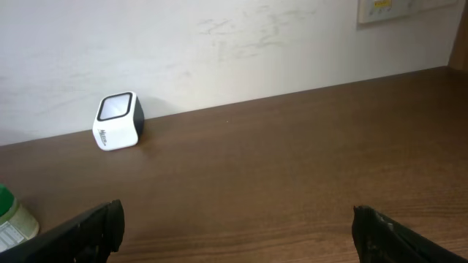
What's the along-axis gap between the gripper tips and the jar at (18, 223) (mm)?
158
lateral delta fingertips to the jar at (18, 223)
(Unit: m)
0.282 left
